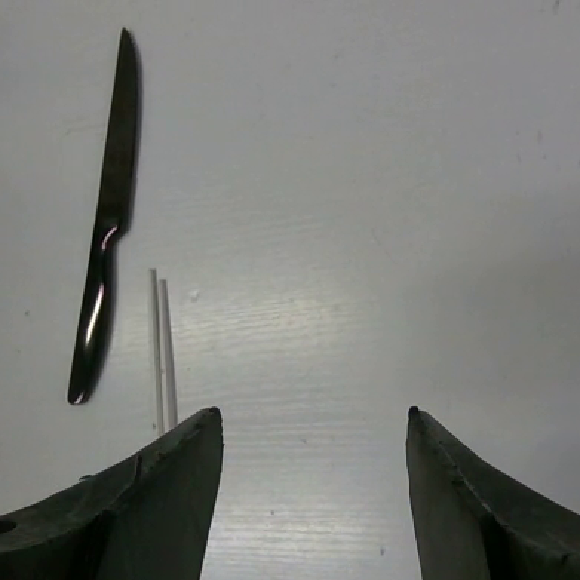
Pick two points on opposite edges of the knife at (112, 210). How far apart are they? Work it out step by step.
Actual size ~ 20.1 cm
Opposite edges: (84, 403), (136, 52)
Size in pixels = sqrt((136 - 84)**2 + (403 - 52)**2) = 355 px
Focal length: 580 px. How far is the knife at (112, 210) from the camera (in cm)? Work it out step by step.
Depth = focal length * actual size / size in pixels = 580 * 20.1 / 355 = 32.8 cm
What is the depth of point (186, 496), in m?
0.114
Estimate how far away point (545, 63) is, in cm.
27.9
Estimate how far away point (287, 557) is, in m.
0.302
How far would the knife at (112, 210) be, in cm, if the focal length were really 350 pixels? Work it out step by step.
Depth = focal length * actual size / size in pixels = 350 * 20.1 / 355 = 19.8 cm
